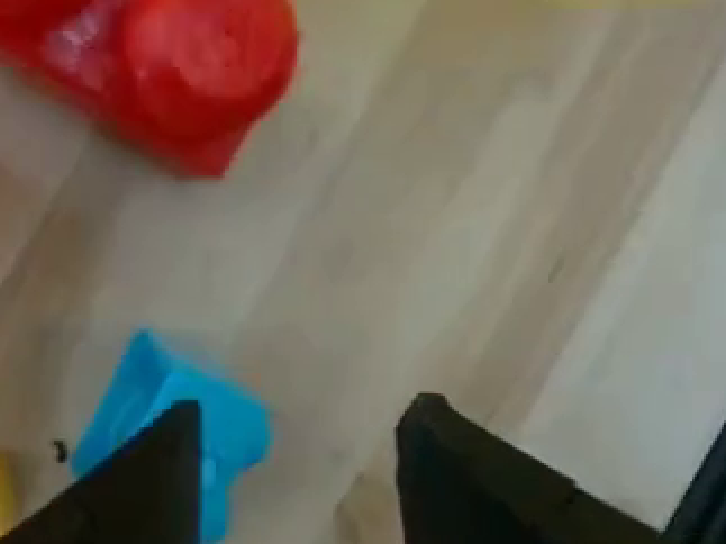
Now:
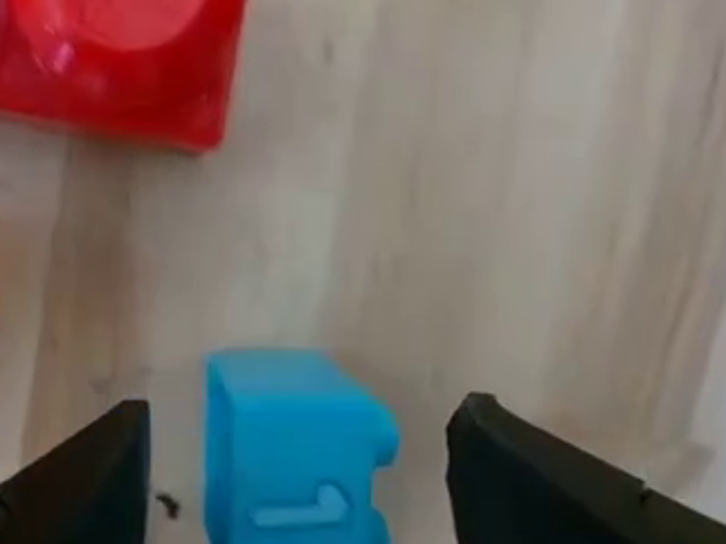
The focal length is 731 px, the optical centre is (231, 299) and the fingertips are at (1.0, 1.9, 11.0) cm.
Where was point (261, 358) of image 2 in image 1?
[185, 352]
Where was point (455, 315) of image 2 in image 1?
[337, 360]
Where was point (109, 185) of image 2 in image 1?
[111, 178]
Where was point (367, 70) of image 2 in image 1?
[339, 161]
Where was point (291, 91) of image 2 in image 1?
[274, 157]
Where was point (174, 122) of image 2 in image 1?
[191, 151]
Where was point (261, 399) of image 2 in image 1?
[186, 384]
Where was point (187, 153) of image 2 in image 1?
[178, 176]
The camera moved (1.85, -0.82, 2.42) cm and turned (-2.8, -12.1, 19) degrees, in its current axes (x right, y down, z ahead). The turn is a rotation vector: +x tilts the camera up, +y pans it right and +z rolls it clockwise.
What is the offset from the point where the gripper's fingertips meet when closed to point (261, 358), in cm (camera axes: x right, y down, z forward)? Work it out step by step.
Same point in image 1: (185, 352)
Lens distortion: small
Corrected for the turn = (185, 352) rotated by (2.8, 12.1, -19) degrees = (351, 304)
Shift in x = 351 - 261 = 90 px
Pixels from centre = 351 - 231 = 120 px
Depth = (focal length · move right - pixels from centre · move ahead) / shift = (731 · 1.85 - 120 · 2.42) / 90 = (1352.35 - 290.4) / 90 = 1061.95 / 90 = 11.8 cm
Right of the camera = (x - centre x) · depth / focal length = (261 - 231) · 11.8 / 731 = 0.5 cm
Down from the camera = (y - centre y) · depth / focal length = (358 - 299) · 11.8 / 731 = 1.0 cm
Offset = (right, down, depth) - fingertips = (0.5, 1.0, 11.8) - (1.0, 1.9, 11.0) = (-0.5, -0.9, 0.8) cm
If I closed now, would that point be between the fingertips? maybe
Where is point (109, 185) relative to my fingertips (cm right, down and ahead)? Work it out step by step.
Same point in image 1: (111, 178)
Lens distortion: small
Corrected for the turn = (111, 178) rotated by (2.8, 12.1, -19) degrees = (225, 164)
Shift in x = 225 - 109 = 116 px
Pixels from centre = 225 - 231 = -6 px
Depth = (focal length · move right - pixels from centre · move ahead) / shift = (731 · 1.85 - (-6) · 2.42) / 116 = (1352.35 - (-14.52)) / 116 = 1366.87 / 116 = 11.8 cm
Right of the camera = (x - centre x) · depth / focal length = (109 - 231) · 11.8 / 731 = -2.0 cm
Down from the camera = (y - centre y) · depth / focal length = (185 - 299) · 11.8 / 731 = -1.8 cm
Offset = (right, down, depth) - fingertips = (-2.0, -1.8, 11.8) - (1.0, 1.9, 11.0) = (-3.0, -3.7, 0.8) cm
If I closed now, would that point be between the fingertips? no
